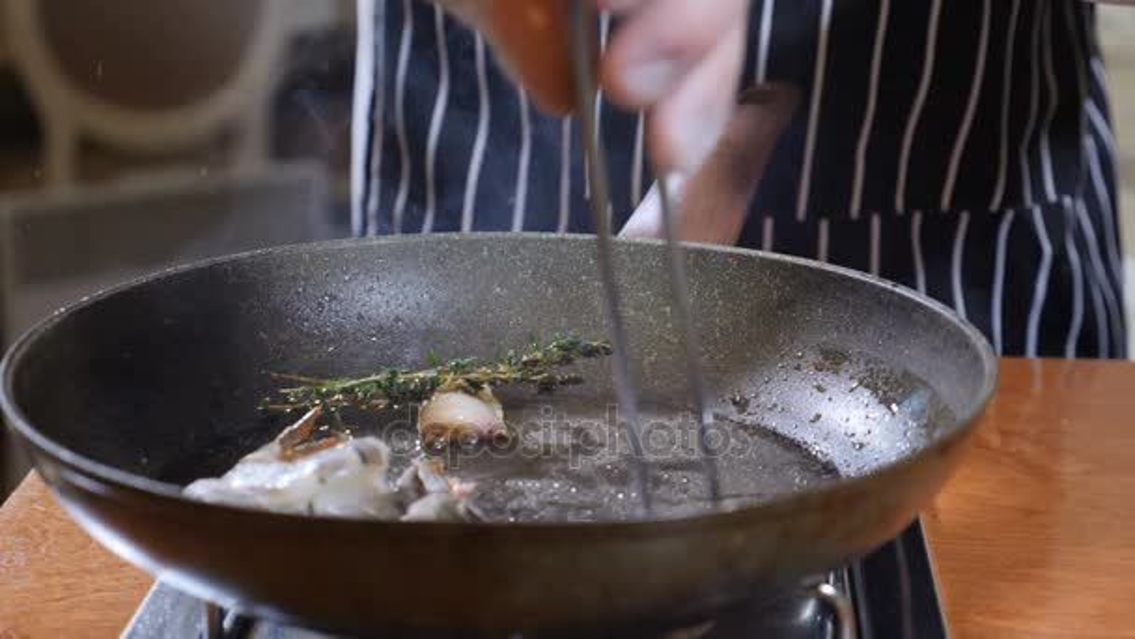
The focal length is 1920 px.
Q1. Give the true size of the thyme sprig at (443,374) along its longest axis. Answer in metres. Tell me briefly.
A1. The true length of the thyme sprig at (443,374), not its pixel size, is 0.105 metres.

